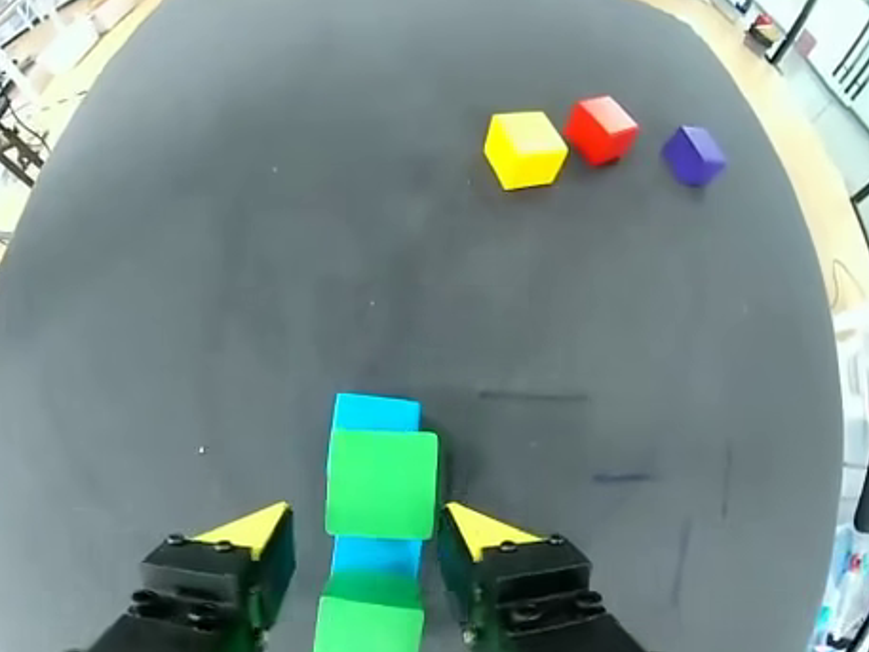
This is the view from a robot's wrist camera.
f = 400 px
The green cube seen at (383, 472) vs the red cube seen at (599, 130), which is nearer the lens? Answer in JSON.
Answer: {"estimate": "green cube"}
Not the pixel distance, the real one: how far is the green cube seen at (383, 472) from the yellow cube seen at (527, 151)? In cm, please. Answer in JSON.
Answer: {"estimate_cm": 15.8}
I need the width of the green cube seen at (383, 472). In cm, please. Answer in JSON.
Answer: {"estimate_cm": 2.9}
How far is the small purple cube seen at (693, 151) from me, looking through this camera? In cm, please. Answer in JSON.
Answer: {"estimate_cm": 16.8}
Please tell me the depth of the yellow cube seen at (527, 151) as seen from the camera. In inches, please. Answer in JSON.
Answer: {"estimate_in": 6.4}
